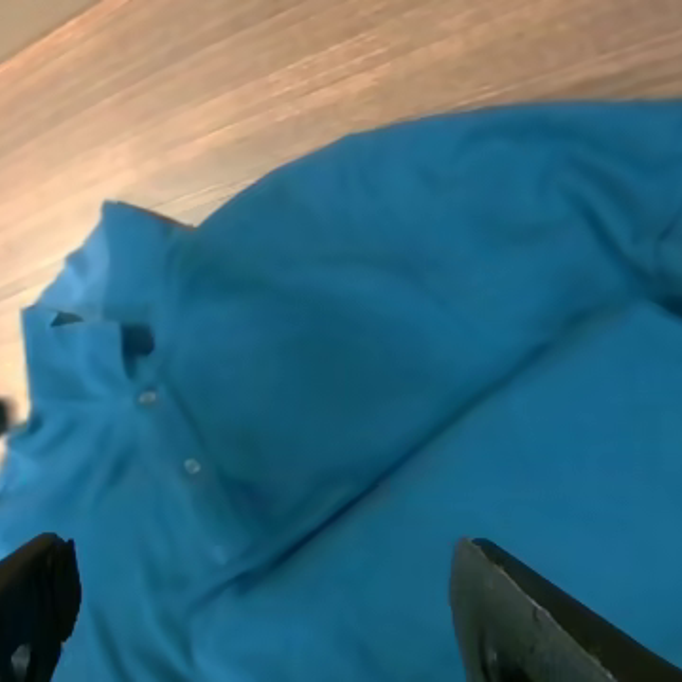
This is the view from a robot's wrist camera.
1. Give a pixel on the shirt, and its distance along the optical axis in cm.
column 423, row 324, 35.1 cm
